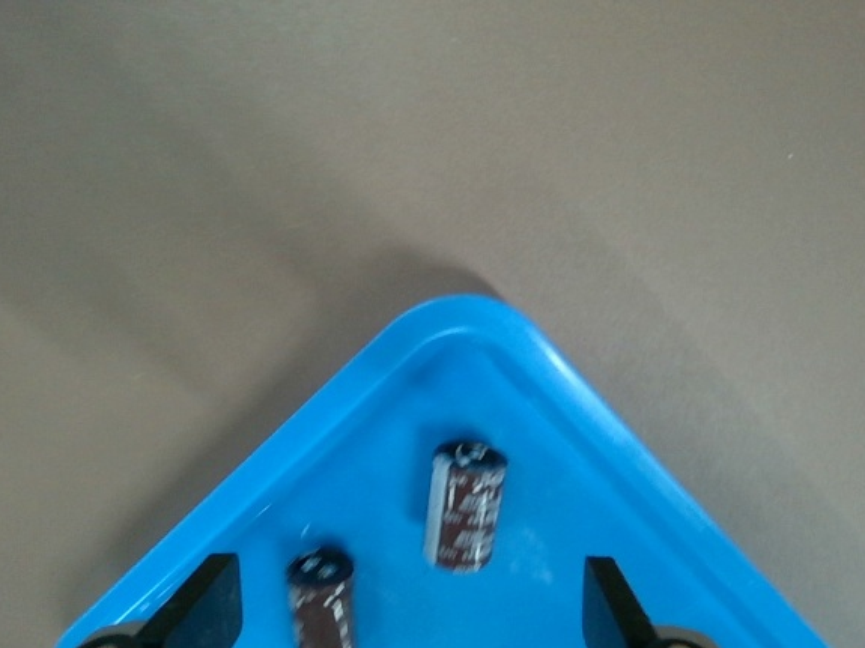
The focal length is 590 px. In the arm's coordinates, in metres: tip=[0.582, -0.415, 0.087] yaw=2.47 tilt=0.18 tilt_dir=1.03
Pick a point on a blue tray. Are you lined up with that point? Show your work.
Blue tray: at (485, 645)
Spot straight below the gripper: (419, 454)
Offset right in the image ≈ 0.029 m
Offset up in the image ≈ -0.104 m
Image right, in the arm's axes = (cos(yaw), sin(yaw)) = (cos(2.47), sin(2.47)) = (-0.783, 0.622)
Image up, in the arm's axes = (-sin(yaw), cos(yaw)) = (-0.622, -0.783)
Move = offset right × image right + offset up × image up = 0.029 × (-0.783, 0.622) + (-0.104) × (-0.622, -0.783) = (0.042, 0.099) m
New position = tip + move = (0.582, -0.415) + (0.042, 0.099) = (0.624, -0.316) m
Distance to move = √(0.042² + 0.099²) = 0.108 m
Lined up (within 0.02 m)? 0.108 ≥ 0.02, so no
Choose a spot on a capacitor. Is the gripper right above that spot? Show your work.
Capacitor: at (468, 466)
Spot straight below the gripper: (419, 454)
Offset right in the image ≈ 0.020 m
Offset up in the image ≈ 0.006 m (measured in the arm's xy plane; from this camera angle, the point appears below the landing spot)
Image right, in the arm's axes = (cos(yaw), sin(yaw)) = (cos(2.47), sin(2.47)) = (-0.783, 0.622)
Image up, in the arm's axes = (-sin(yaw), cos(yaw)) = (-0.622, -0.783)
Move = offset right × image right + offset up × image up = 0.020 × (-0.783, 0.622) + 0.006 × (-0.622, -0.783) = (-0.019, 0.008) m
New position = tip + move = (0.582, -0.415) + (-0.019, 0.008) = (0.563, -0.407) m
Distance to move = √((-0.019)² + 0.008²) = 0.021 m
Lined up (within 0.02 m)? 0.021 ≥ 0.02, so no
